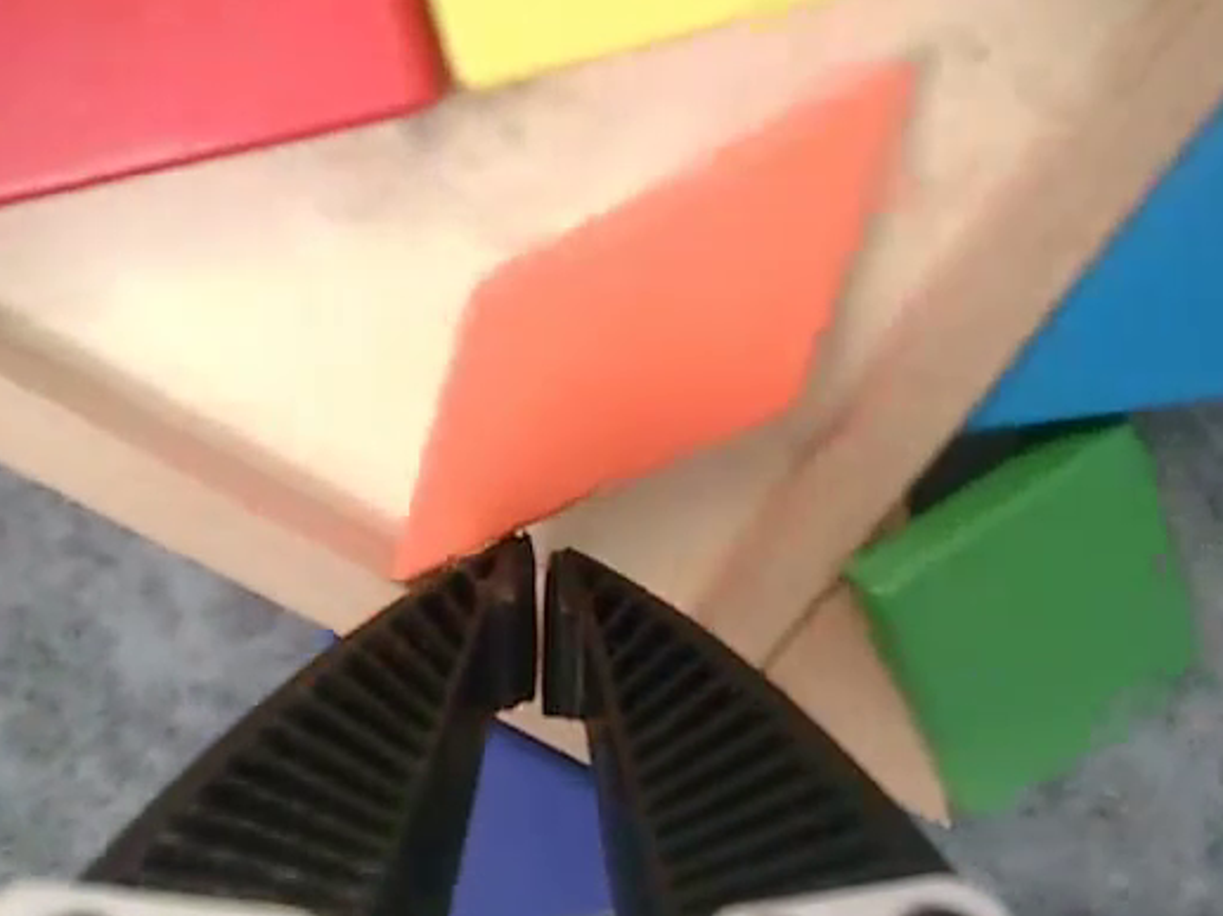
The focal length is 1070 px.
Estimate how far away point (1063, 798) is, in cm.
14.9
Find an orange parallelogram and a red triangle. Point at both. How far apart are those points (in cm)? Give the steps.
Orange parallelogram: pixel (658, 320), depth: about 11.4 cm
Red triangle: pixel (128, 1), depth: about 10.0 cm
Difference across the image: about 5.8 cm
Depth difference = 11.4 - 10.0 = 1.4 cm
Distance = sqrt(difference across the image^2 + depth difference^2) = sqrt(5.8^2 + 1.4^2) = 6.0 cm
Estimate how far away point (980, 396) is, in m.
0.117
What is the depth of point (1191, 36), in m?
0.108
